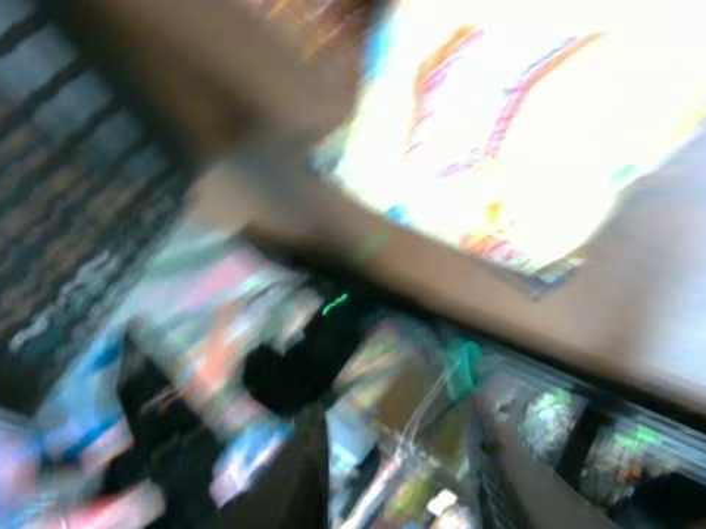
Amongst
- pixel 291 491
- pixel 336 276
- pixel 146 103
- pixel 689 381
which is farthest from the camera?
pixel 336 276

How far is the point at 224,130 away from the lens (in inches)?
17.34

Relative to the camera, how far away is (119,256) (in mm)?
426

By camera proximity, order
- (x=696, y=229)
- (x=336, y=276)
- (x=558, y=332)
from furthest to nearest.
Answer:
(x=336, y=276)
(x=558, y=332)
(x=696, y=229)

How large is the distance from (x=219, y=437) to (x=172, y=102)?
12.07 inches

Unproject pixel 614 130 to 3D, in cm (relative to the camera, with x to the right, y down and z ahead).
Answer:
(10.1, -5.2, 17.7)

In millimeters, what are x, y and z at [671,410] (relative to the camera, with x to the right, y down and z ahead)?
(222, 102, 317)

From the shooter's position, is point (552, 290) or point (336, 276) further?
point (336, 276)

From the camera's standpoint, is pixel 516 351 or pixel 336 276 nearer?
pixel 516 351

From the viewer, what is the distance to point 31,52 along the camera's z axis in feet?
1.08

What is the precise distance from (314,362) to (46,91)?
0.30 m

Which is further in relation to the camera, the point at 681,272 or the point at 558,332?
the point at 558,332

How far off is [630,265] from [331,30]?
0.19 metres

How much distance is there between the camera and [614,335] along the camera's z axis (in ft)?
0.99

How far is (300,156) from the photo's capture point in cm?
38.2

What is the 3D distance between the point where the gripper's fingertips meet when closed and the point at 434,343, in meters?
0.39

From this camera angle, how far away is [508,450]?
0.231 ft

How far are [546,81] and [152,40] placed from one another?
0.32 m

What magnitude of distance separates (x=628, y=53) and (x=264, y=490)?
16.7 centimetres

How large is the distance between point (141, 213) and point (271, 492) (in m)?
0.41

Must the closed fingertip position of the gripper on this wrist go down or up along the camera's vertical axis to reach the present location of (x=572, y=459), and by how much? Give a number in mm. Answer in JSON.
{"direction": "down", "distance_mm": 104}

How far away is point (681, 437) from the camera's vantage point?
315mm

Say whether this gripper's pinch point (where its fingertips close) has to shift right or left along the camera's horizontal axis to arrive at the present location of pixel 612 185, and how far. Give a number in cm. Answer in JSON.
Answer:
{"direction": "right", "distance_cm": 10.7}

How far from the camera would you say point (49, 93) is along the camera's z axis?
13.60 inches

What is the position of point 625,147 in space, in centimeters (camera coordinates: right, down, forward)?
(10.8, -4.6, 18.0)

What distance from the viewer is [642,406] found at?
0.32m

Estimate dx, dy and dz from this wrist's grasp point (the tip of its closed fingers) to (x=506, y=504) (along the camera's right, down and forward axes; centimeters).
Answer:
(1.3, -0.4, -3.5)
